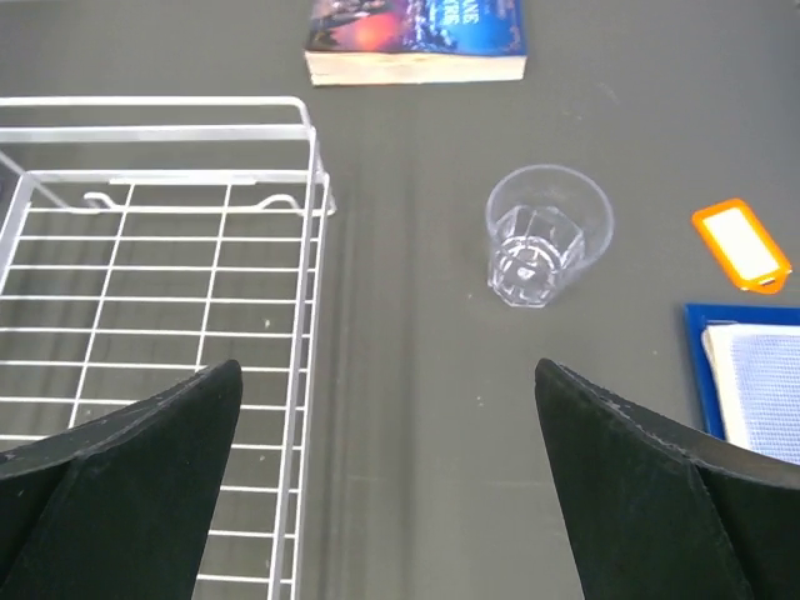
Operator: Write the position of the orange tag relative to the camera as x, y, z, in cm, using the axes x right, y down, z forward.
Robot: [28.0, -6.2, 40.9]
